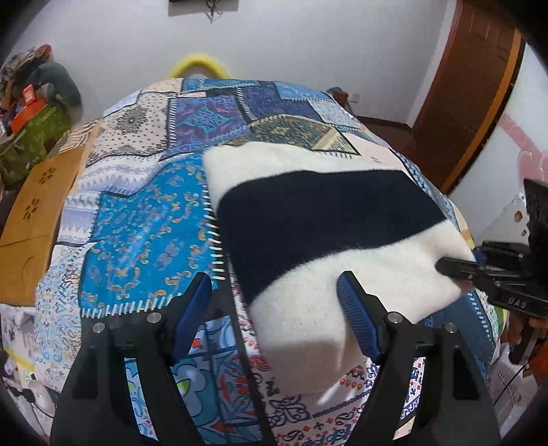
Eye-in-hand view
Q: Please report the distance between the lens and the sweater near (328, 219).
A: Roughly 15.7 centimeters
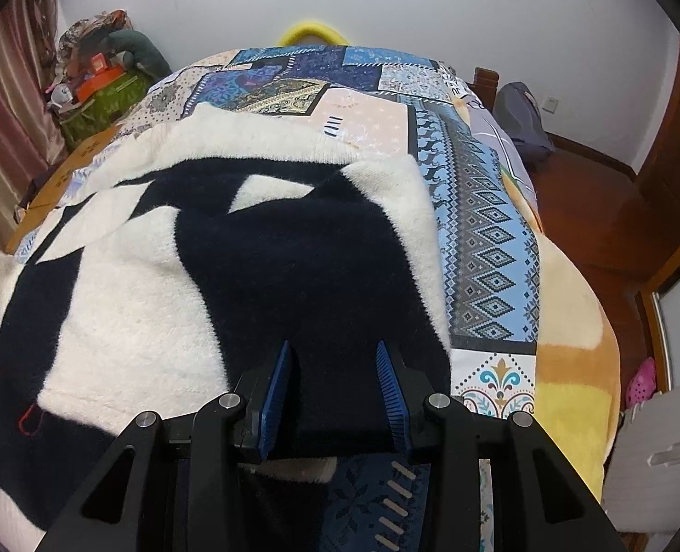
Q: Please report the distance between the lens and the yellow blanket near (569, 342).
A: Roughly 12.8 centimeters
